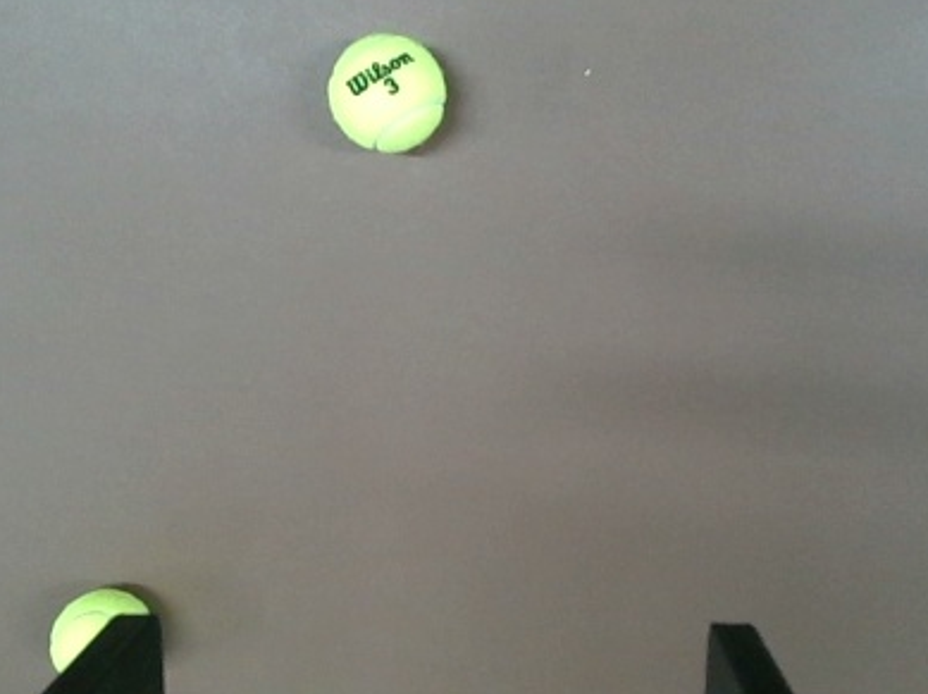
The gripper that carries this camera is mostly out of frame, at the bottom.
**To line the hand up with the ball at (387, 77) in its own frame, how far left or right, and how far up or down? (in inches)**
left 2.0 inches; up 6.7 inches

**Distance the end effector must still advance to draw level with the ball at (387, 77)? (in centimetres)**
38.1 centimetres

